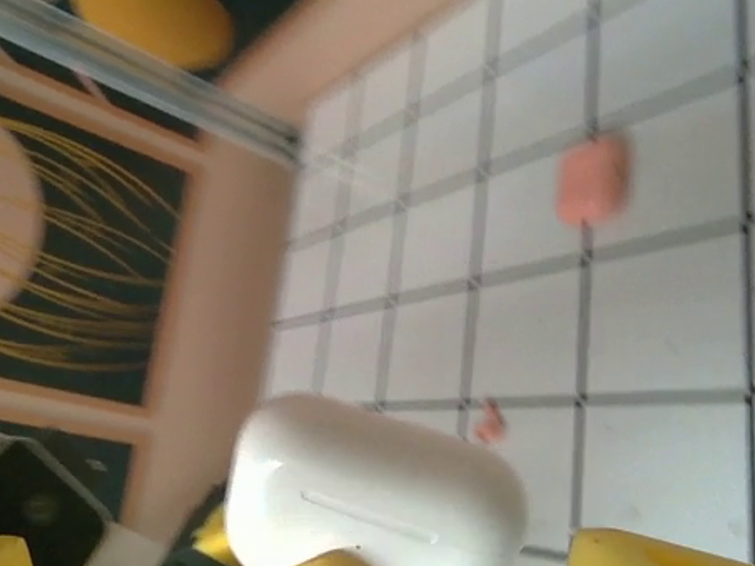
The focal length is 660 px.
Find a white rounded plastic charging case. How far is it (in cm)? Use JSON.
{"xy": [329, 475], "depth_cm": 12.8}
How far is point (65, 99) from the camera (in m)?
0.78
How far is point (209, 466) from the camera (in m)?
0.80
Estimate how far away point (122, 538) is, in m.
0.20
